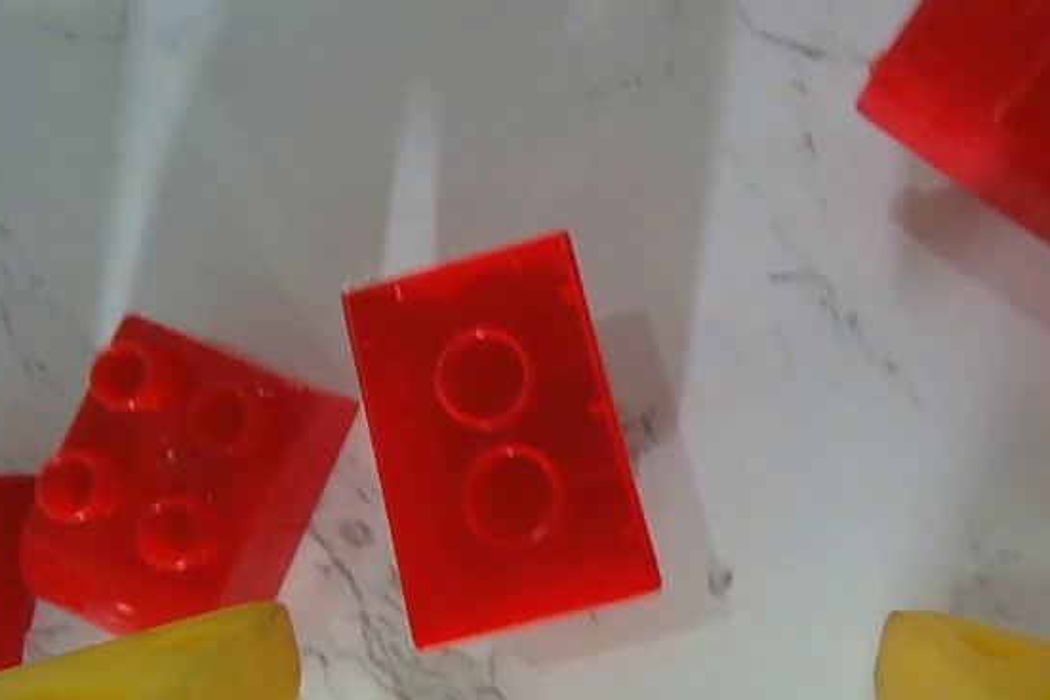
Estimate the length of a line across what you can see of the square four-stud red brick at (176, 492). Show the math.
True span ~ 3.5 cm
Edge pixels: (63, 443), (297, 545)
Span in the image = sqrt((297 - 63)**2 + (545 - 443)**2) = 255 px
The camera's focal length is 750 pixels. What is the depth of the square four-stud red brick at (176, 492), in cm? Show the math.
Depth = focal length * true span / span in the image = 750 * 3.5 / 255 = 10.3 cm
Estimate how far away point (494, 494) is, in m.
0.10
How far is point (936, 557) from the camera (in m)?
0.11
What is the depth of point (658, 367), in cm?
11.9
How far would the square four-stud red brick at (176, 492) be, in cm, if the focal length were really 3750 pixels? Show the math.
Depth = focal length * true span / span in the image = 3750 * 3.5 / 255 = 51.5 cm
